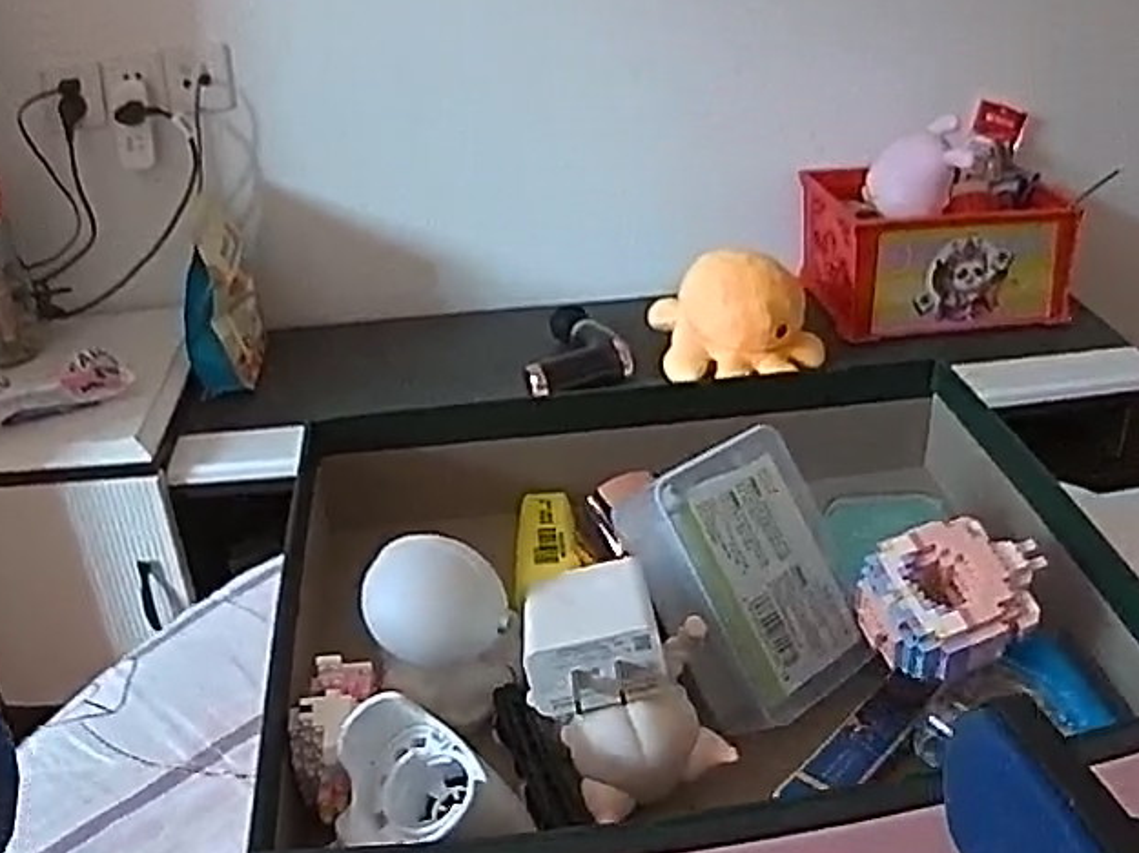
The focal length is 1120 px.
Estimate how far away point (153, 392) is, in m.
1.245
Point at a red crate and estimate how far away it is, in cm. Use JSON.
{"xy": [968, 270], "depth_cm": 129.2}
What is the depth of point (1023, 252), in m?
1.283
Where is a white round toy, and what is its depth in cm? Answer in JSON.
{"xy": [430, 598], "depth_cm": 33.8}
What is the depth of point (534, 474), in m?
0.476
